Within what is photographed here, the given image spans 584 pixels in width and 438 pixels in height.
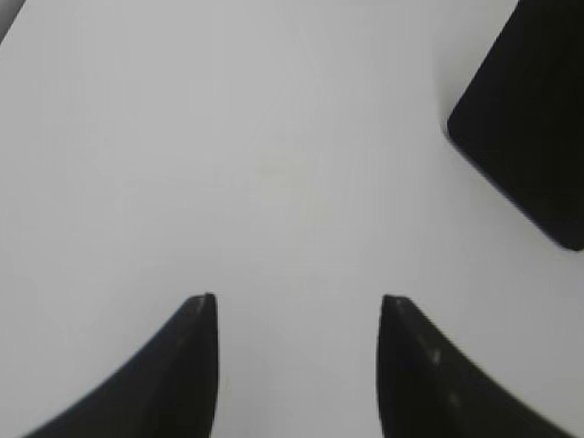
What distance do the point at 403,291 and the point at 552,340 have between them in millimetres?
100

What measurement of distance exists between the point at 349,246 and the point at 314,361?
3.66 inches

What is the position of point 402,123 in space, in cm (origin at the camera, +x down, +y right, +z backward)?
(-8.6, 9.9, -50.4)

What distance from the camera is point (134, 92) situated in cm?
51.2

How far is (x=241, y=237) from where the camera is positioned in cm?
42.0

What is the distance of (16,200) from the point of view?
0.43 m

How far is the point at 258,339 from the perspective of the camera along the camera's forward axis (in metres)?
0.37

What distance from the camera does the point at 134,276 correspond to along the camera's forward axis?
1.296 feet

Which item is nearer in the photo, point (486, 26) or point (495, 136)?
point (495, 136)

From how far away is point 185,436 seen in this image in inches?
3.65

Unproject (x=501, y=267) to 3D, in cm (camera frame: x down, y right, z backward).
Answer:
(3.5, 15.2, -41.4)

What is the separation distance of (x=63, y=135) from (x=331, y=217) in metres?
0.24

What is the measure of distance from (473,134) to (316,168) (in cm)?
13.6

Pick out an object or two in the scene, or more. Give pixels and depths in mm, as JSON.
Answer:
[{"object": "bag", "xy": [560, 104], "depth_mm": 393}]

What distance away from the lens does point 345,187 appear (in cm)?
45.5

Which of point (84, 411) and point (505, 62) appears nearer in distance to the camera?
point (84, 411)

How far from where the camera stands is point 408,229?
43.2 centimetres

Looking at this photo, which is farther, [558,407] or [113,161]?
[113,161]
